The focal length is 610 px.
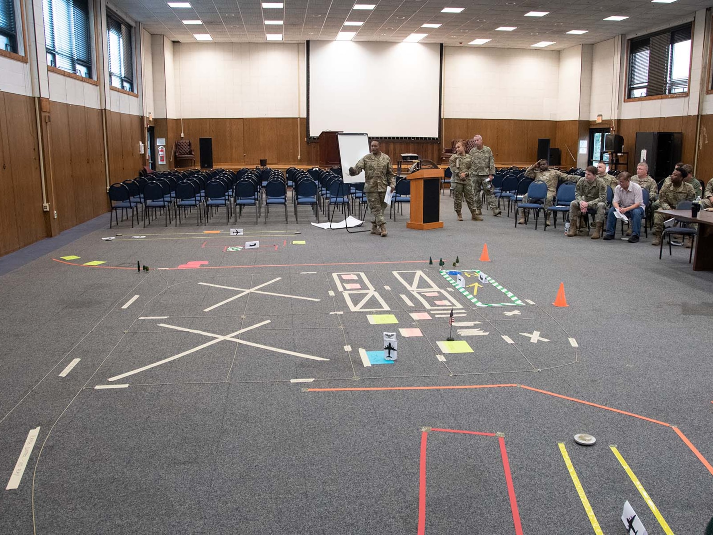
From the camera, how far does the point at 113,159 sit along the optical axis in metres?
16.3

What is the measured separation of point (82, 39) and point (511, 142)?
17.1 metres

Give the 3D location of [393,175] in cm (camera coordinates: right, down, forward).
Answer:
(68, -171, 1128)

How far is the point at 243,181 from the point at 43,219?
380cm

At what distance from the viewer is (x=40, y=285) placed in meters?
7.47

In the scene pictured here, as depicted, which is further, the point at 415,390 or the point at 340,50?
the point at 340,50

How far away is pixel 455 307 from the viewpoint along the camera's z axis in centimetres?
640

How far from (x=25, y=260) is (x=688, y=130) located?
57.0 ft

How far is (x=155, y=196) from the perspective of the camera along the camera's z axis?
12.7 meters

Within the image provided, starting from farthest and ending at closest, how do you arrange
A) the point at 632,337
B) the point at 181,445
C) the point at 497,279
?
the point at 497,279, the point at 632,337, the point at 181,445

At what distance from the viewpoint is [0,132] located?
9719mm

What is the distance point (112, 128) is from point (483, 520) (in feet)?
52.1

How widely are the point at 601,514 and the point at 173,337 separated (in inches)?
152

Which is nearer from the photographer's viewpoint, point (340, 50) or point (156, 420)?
point (156, 420)

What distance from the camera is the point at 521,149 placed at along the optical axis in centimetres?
2579

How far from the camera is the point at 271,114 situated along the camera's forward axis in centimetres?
2432

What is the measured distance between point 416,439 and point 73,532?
1.84 meters

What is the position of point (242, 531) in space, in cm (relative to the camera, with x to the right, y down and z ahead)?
(-52, 120, 277)

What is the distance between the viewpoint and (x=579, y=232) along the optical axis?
11514 mm

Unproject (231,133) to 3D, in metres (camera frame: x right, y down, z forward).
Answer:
(-5.00, -5.35, 24.36)

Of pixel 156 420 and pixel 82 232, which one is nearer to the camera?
pixel 156 420

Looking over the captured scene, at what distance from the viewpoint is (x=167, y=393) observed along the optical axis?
4275mm

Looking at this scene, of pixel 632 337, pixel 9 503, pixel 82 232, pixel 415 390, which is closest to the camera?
pixel 9 503
